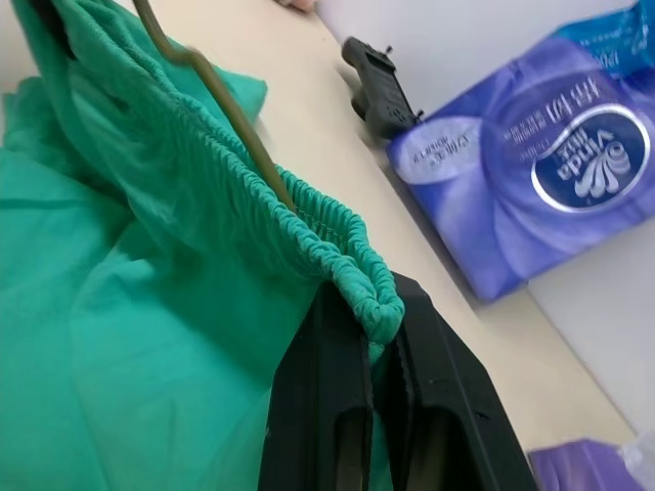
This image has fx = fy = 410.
* **range to the point at (382, 130) (centimetres):** 54.1
* **the point at (434, 178) depth (from camera) (centimetres):** 49.0
* **the point at (586, 186) depth (from camera) (centimetres):** 42.9
